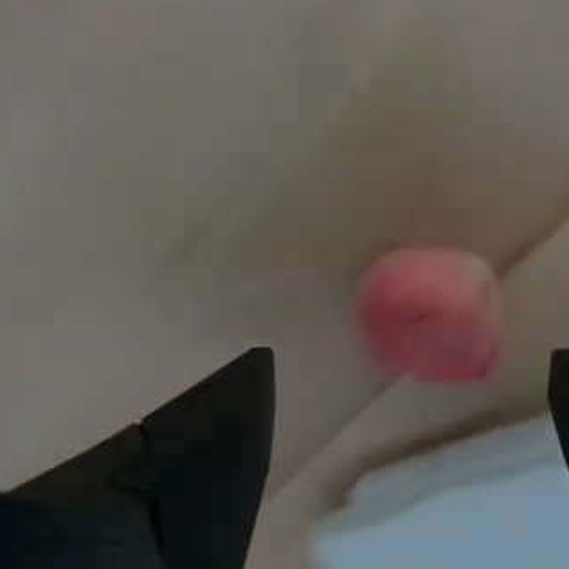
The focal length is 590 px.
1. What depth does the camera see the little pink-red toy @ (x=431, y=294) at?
About 12.0 centimeters.
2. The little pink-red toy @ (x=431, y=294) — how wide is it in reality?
About 3.0 centimeters, judging by the image.
